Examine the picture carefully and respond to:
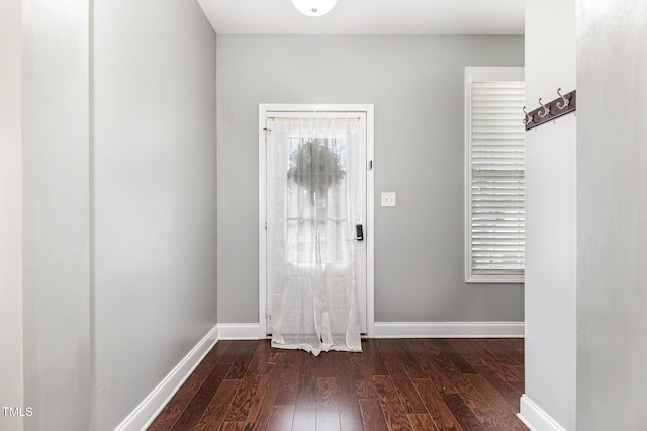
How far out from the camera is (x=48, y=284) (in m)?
1.09

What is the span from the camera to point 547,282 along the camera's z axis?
1.70 m

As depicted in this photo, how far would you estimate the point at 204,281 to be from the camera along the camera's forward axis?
2.75 meters

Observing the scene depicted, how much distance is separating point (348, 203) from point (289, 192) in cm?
51

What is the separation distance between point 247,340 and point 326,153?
1.76 meters

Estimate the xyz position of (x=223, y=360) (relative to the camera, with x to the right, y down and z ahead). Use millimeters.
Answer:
(-747, 1088, 2611)

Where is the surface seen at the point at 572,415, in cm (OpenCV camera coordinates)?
(110, 88, 154)

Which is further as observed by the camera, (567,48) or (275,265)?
(275,265)

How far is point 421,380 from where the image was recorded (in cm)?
228

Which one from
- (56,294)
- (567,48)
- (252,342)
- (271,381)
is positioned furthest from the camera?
(252,342)

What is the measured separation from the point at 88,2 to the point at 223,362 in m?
2.28

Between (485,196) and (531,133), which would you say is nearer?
(531,133)

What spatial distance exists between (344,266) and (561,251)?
1.67 metres

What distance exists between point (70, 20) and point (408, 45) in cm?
262

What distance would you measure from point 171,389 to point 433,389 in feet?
5.25

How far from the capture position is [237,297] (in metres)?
3.08

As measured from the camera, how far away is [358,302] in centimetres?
304

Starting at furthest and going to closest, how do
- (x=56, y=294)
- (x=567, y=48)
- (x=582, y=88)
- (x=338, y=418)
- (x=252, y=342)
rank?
(x=252, y=342) → (x=338, y=418) → (x=567, y=48) → (x=56, y=294) → (x=582, y=88)

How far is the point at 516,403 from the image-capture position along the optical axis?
6.64 feet

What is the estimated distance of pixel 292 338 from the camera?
2912 millimetres

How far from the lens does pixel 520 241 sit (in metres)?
3.08

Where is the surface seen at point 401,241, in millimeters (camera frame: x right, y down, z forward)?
(695, 229, 3088)

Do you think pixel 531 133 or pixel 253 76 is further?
pixel 253 76
